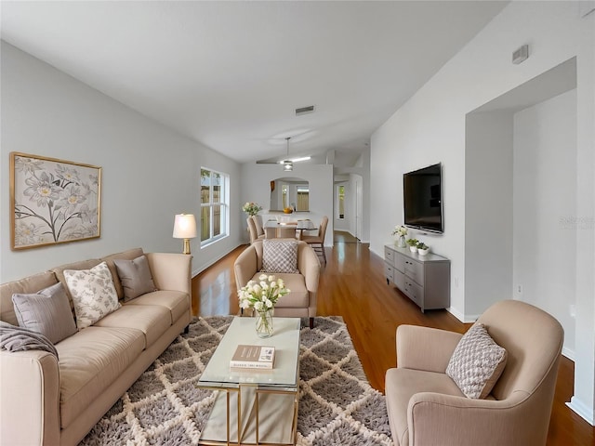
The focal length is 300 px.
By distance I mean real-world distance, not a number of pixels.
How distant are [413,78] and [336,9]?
225 centimetres

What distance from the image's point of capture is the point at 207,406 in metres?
1.94

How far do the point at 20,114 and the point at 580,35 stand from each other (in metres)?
3.89

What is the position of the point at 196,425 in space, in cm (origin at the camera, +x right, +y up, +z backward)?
(-60, -120, -177)

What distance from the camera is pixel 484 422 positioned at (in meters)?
1.15

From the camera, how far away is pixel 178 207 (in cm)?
482

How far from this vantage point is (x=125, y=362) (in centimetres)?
192

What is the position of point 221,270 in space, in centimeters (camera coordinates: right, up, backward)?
(-148, -94, -581)

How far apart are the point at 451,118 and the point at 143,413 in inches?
163

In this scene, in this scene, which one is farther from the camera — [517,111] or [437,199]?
[437,199]

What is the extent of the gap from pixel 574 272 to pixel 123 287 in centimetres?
399

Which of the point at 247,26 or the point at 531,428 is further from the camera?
the point at 247,26

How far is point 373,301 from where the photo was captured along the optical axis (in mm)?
4070

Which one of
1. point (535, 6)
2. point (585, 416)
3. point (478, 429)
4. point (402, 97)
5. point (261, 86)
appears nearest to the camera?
point (478, 429)

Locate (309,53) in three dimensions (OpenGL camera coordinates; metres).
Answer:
(0.11, 1.66, -2.91)

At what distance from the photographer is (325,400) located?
1999 mm

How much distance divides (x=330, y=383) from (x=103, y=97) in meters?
3.42

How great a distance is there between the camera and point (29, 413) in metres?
1.35

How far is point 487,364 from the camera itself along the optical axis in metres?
1.35

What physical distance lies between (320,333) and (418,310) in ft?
4.89

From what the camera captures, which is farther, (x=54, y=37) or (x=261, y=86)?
(x=261, y=86)

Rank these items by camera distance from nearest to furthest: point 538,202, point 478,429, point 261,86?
point 478,429
point 538,202
point 261,86

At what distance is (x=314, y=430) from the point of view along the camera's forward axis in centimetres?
174
